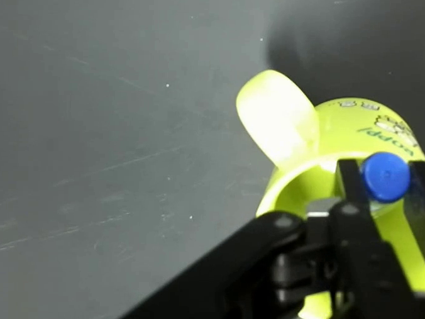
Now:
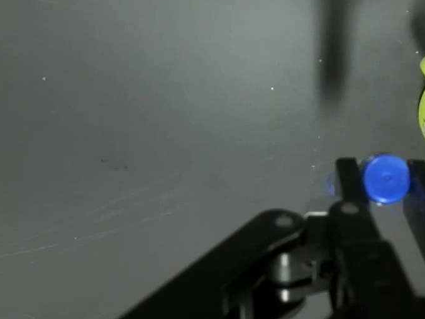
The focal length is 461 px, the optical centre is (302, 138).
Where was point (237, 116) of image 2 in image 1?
[81, 139]
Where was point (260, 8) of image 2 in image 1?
[105, 17]
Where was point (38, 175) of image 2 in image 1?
out of view
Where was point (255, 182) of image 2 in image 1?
[102, 224]
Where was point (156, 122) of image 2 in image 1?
out of view
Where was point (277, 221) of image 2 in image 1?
on the gripper
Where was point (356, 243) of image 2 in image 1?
on the gripper
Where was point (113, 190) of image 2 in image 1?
out of view
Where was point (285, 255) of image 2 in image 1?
on the gripper
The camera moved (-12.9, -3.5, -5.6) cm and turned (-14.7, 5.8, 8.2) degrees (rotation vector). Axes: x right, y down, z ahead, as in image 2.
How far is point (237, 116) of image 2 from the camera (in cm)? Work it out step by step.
In image 1: (81, 139)
Lens distortion: small
Corrected for the turn = (81, 139) rotated by (14.7, -5.8, -8.2) degrees = (8, 53)
Shift in x = 8 - 237 = -229 px
Pixels from centre = 8 - 302 = -294 px
Depth = (focal length · move right - pixels from centre · move ahead) / shift = (461 · (-12.9) - (-294) · (-5.6)) / (-229) = (-5946.9 - 1646.4) / (-229) = -7593.3 / (-229) = 33.2 cm
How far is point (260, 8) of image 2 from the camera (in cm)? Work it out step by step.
In image 1: (105, 17)
Lens distortion: small
Corrected for the turn = (105, 17) rotated by (14.7, -5.8, -8.2) degrees = (-5, -93)
Shift in x = -5 - 260 = -265 px
Pixels from centre = -5 - 302 = -307 px
Depth = (focal length · move right - pixels from centre · move ahead) / shift = (461 · (-12.9) - (-307) · (-5.6)) / (-265) = (-5946.9 - 1719.2) / (-265) = -7666.1 / (-265) = 28.9 cm
